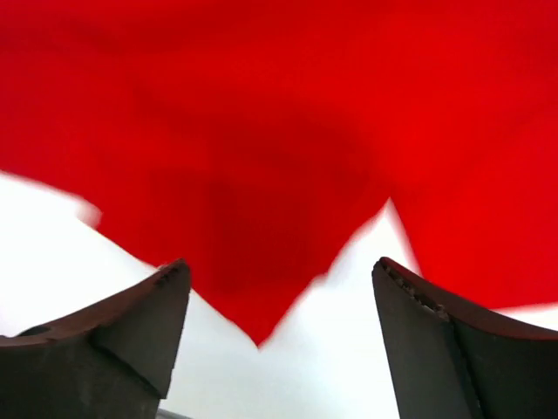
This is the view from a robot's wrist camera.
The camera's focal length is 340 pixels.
(1) Along the viewing direction, how far away is the spot at (440,24) in mm? Digits only.
Solution: 210
(2) Compute the depth of the spot at (125,264) in camera coordinates. Give it in mm. Digits only.
Solution: 278
(3) camera to the spot at (472,350) longer than camera to the spot at (141,76)? Answer yes or no.
Solution: no
(4) Give me the range from the camera to the spot at (246,277). Give it in mm. Digits only.
Solution: 262
(5) Work out how far the spot at (495,23) is from the camera's viewpoint. Give it in mm. Digits only.
Solution: 206
(6) Depth estimate for the spot at (483,205), please. Give it in mm. Digits only.
Solution: 228
(7) Kindly provide the distance between the spot at (246,277) and the spot at (141,76). Give it in mm. Digits only.
Solution: 166
